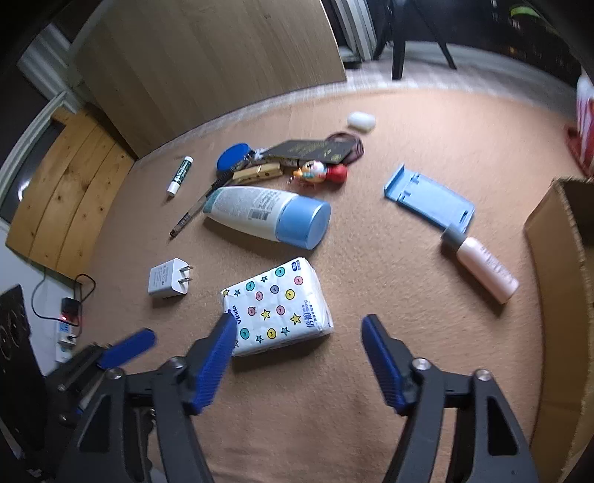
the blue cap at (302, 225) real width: 3.8 cm
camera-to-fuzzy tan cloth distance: 14.1 cm
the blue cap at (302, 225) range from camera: 16.9 cm
